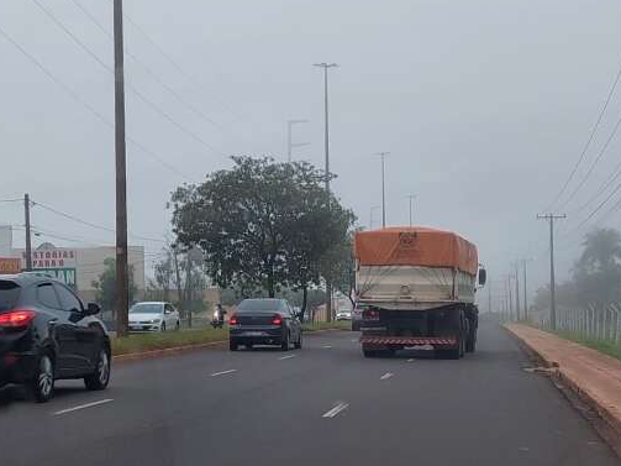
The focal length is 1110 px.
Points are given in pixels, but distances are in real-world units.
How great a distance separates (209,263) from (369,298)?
22.1 m

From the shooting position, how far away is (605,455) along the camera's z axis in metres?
11.7

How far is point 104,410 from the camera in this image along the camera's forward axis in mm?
15065

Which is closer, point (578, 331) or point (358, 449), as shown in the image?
point (358, 449)

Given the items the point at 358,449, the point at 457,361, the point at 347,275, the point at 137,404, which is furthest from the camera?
the point at 347,275

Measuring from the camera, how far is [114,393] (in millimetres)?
17762

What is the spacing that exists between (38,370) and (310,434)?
4.55m

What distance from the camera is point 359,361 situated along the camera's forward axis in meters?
28.0

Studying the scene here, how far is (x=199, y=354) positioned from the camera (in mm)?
31101

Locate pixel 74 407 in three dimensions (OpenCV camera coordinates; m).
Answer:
(-3.28, 2.42, 15.41)

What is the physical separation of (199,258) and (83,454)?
4863 cm

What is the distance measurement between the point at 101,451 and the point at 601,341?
29.8 m

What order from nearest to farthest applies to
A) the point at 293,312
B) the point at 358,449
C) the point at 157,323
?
the point at 358,449 → the point at 293,312 → the point at 157,323

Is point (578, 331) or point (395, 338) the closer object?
point (395, 338)

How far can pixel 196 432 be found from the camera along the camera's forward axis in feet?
42.9

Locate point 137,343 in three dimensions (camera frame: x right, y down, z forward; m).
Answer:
(-4.51, 2.87, 28.96)

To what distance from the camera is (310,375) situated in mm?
22621

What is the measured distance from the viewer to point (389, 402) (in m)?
17.0

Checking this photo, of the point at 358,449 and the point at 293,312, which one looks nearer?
the point at 358,449

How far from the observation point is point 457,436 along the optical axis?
12.9 m

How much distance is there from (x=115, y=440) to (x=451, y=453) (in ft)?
12.0

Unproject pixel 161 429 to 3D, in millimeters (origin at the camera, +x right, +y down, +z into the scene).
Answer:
(-1780, 2339, 13212)

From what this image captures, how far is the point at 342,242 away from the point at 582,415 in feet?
120
